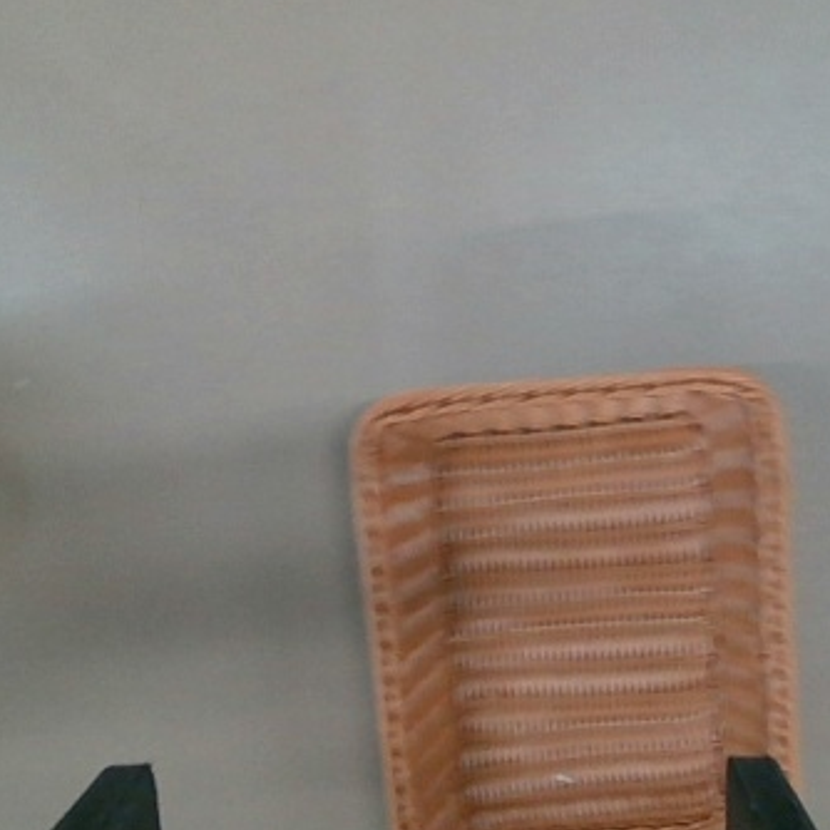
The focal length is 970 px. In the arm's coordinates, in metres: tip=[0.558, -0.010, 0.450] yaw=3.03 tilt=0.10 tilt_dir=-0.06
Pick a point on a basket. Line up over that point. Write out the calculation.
Basket: at (577, 540)
Going straight down, the gripper lands at: (555, 437)
Offset right in the picture ≈ 0.013 m
Offset up in the picture ≈ -0.066 m
Picture right, in the arm's axes = (cos(yaw), sin(yaw)) = (cos(3.03), sin(3.03)) = (-0.994, 0.111)
Picture up, in the arm's axes = (-sin(yaw), cos(yaw)) = (-0.111, -0.994)
Move = offset right × picture right + offset up × picture up = 0.013 × (-0.994, 0.111) + (-0.066) × (-0.111, -0.994) = (-0.006, 0.067) m
Target = tip + move = (0.558, -0.010) + (-0.006, 0.067) = (0.552, 0.057) m
Distance to move = √((-0.006)² + 0.067²) = 0.067 m
Lined up to begin with (within 0.02 m)? 0.067 ≥ 0.02, so no
